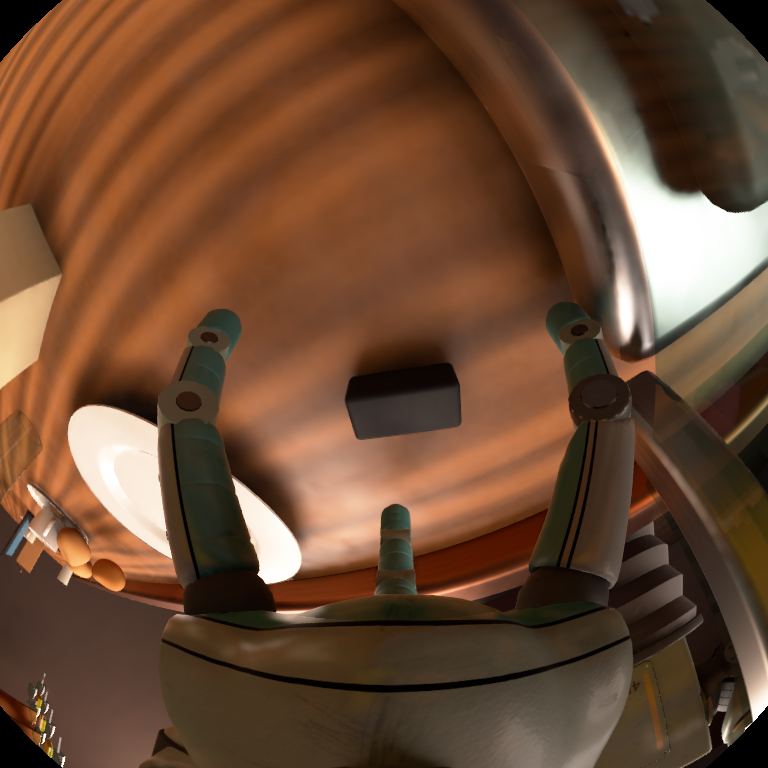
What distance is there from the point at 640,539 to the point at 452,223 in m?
0.410

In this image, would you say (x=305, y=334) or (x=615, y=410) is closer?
(x=615, y=410)

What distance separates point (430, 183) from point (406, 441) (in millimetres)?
134

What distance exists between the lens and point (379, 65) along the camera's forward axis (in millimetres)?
74

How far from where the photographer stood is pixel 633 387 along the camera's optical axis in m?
0.084

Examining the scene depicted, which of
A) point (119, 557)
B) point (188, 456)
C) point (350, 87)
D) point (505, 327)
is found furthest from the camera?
point (119, 557)

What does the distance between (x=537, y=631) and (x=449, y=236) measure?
0.426 feet

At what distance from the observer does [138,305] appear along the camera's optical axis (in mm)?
129

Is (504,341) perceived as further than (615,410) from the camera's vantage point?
Yes

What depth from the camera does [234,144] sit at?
9.1cm

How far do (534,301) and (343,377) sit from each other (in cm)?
10.1

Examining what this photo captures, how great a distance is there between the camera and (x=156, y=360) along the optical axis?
0.482 ft

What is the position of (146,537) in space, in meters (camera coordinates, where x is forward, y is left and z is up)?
(0.249, 0.284, -0.183)

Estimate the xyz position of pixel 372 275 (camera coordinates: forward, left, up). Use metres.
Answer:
(0.125, 0.005, 0.047)

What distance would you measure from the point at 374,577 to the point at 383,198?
0.971ft

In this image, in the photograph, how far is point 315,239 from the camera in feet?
0.382

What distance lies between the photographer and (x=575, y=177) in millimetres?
65

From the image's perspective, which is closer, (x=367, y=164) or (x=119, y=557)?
(x=367, y=164)

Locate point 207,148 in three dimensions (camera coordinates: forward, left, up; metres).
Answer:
(0.091, 0.080, 0.107)

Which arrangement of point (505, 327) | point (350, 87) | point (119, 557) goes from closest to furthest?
1. point (350, 87)
2. point (505, 327)
3. point (119, 557)

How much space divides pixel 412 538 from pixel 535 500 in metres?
0.105

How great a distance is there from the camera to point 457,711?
1.4cm

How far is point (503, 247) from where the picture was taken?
116mm
